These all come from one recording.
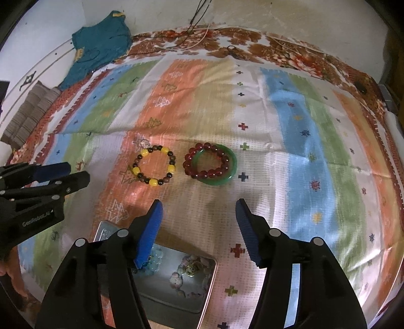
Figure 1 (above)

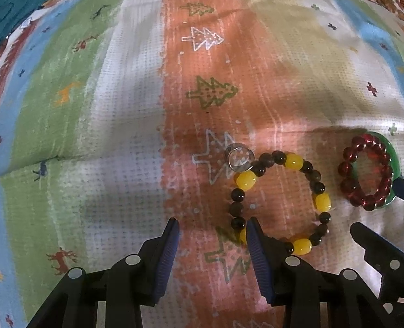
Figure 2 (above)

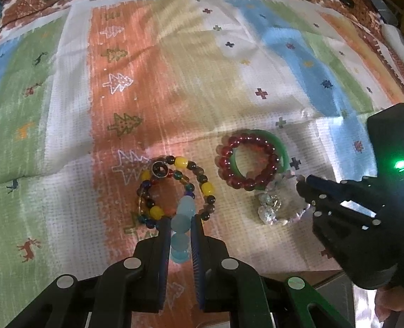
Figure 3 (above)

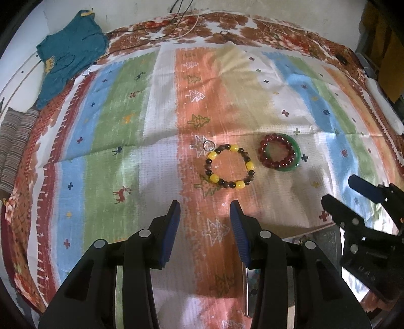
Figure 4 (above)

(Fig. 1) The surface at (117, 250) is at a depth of 6.1 cm.
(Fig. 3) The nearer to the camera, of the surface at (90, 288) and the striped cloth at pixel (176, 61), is the surface at (90, 288).
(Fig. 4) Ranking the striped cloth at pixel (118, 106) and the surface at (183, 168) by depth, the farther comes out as the striped cloth at pixel (118, 106).
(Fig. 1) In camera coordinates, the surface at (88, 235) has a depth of 18.2 cm.
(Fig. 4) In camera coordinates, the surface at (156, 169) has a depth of 23.4 cm.
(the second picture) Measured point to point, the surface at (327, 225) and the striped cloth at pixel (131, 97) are 18.8 cm apart.
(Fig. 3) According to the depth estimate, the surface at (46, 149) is 20.9 cm from the camera.
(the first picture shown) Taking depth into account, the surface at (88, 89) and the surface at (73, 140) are 30.2 cm apart.
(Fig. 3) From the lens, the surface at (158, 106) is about 25.7 cm away.
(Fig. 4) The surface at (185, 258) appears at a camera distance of 17.7 cm.
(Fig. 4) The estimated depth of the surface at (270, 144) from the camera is 25.8 cm.
